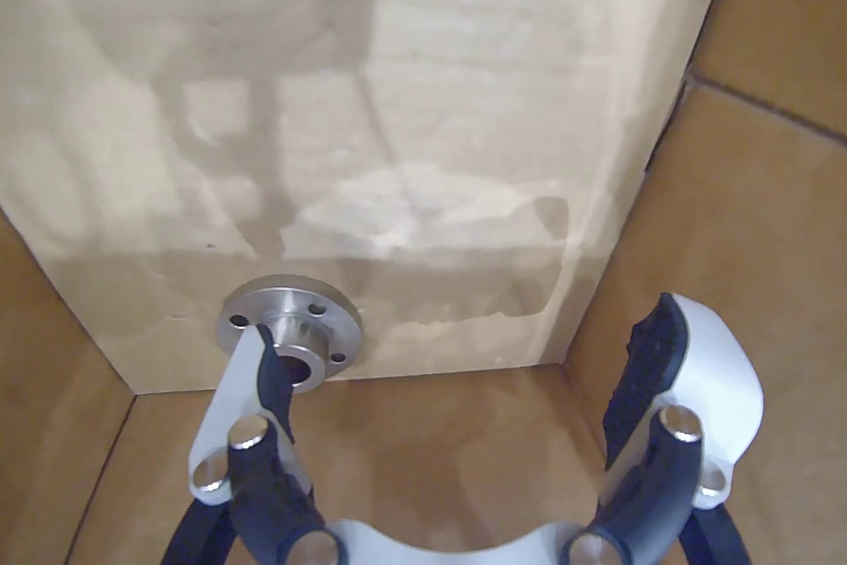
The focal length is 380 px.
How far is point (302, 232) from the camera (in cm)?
12.9
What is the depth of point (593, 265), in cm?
16.2
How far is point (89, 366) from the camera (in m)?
0.15
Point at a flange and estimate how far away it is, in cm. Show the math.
Position in the image: (289, 321)
Endpoints: (231, 293), (353, 362)
Span in the image = √((353 - 231)² + (362 - 293)²) = 140 px
Real span ≈ 5.5 cm
Depth = focal length · real span / span in the image = 380 · 5.5 / 140 = 14.9 cm
